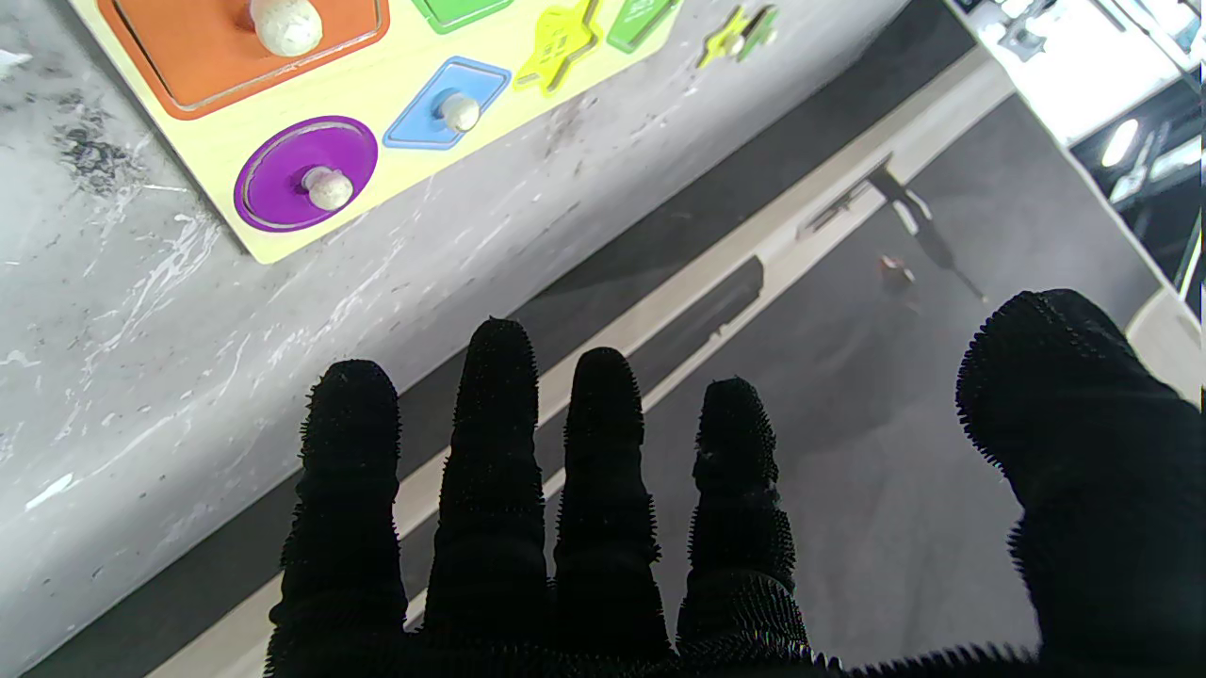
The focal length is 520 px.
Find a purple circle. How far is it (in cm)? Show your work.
Location: (324, 142)
Endpoints: (239, 214), (373, 133)
Span in pixels = √((373 - 239)² + (214 - 133)²) = 157 px
Real span ≈ 4.9 cm
Distance = focal length × real span / span in pixels = 520 × 4.9 / 157 = 16.2 cm
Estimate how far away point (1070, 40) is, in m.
2.471
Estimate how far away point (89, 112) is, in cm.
11.1
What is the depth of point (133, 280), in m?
0.156
